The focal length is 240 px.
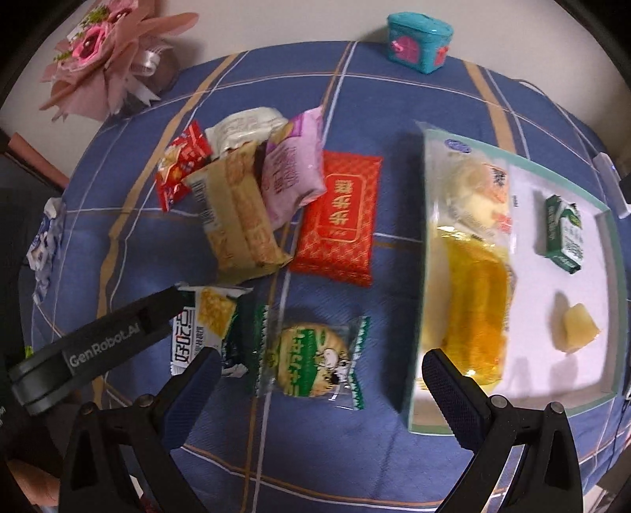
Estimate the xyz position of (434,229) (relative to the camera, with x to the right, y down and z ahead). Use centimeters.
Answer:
(7.4, -3.1, 14.3)

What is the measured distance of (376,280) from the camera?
16.8 cm

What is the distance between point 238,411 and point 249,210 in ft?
0.479

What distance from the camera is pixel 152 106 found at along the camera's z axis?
0.291 m

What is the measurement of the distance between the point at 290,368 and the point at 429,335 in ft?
0.286

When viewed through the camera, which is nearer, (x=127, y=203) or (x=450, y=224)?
(x=450, y=224)

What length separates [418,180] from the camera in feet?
0.596

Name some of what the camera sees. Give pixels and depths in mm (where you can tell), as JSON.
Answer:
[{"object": "jelly cup", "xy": [578, 328]}, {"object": "round green cookie packet", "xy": [312, 359], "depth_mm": 143}, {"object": "small green pack", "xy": [564, 233]}, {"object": "white packet", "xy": [245, 126], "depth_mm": 189}, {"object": "tabletop", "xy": [355, 63]}, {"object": "pink pack", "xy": [290, 178], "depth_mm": 151}]

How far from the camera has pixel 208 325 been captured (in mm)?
150

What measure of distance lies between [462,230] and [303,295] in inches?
4.77

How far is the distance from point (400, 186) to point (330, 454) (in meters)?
0.216

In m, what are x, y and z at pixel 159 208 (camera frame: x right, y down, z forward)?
(-0.173, -0.074, 0.212)

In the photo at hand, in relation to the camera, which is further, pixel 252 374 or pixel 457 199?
pixel 252 374

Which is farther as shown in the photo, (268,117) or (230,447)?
(268,117)

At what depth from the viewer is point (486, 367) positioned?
0.345 feet

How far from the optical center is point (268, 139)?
0.181 m

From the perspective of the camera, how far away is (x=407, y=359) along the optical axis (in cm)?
15.2

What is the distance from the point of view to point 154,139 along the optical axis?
25.1cm
